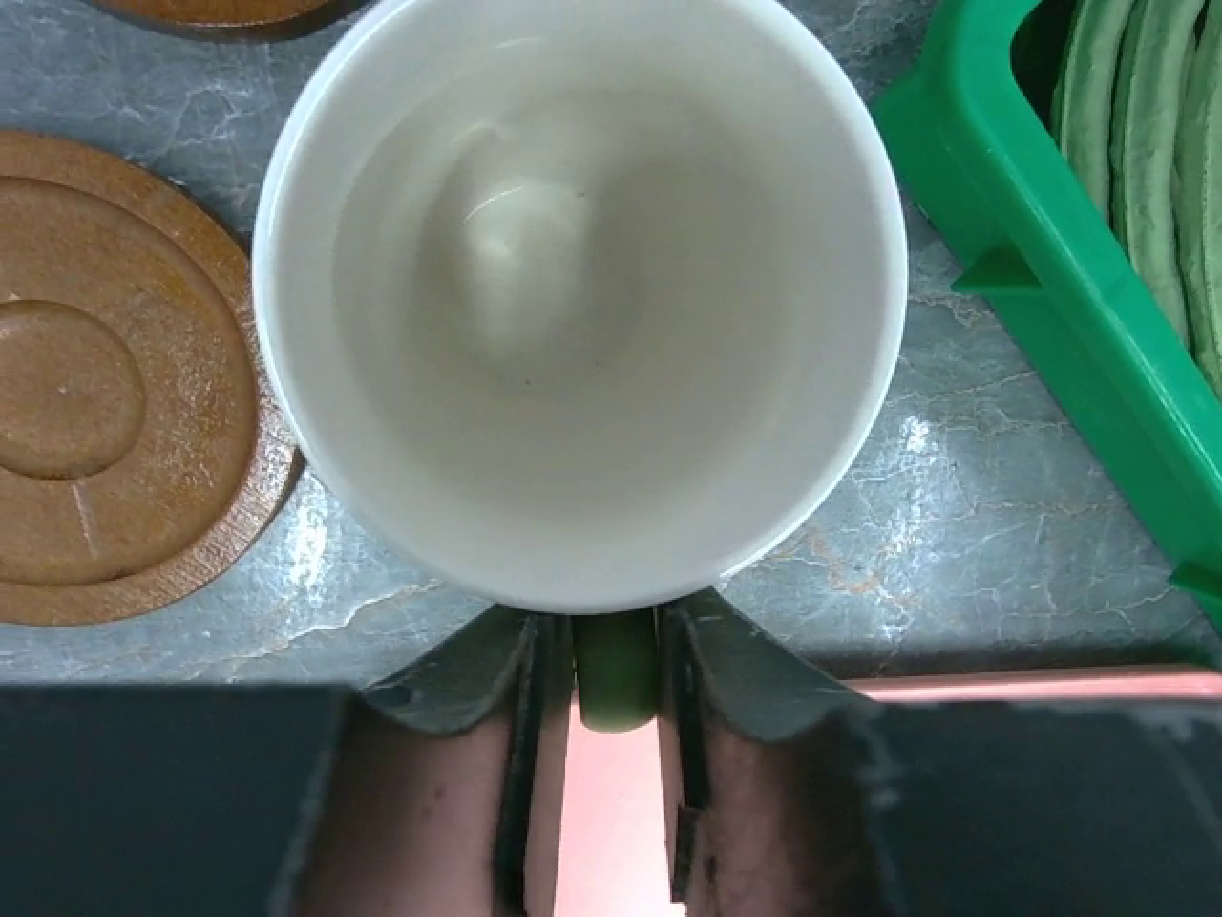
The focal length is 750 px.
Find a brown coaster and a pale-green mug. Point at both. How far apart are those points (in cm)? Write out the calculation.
Brown coaster: at (94, 459), depth ~ 17.3 cm
Pale-green mug: at (583, 287), depth ~ 16.2 cm
Difference across the image ~ 12.1 cm
Depth difference = 17.3 - 16.2 = 1.1 cm
Straight-line distance = sqrt(difference across the image**2 + depth difference**2) = sqrt(12.1**2 + 1.1**2) = 12.1 cm
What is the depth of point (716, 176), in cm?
12.5
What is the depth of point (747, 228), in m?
0.13
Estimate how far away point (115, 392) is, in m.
0.17
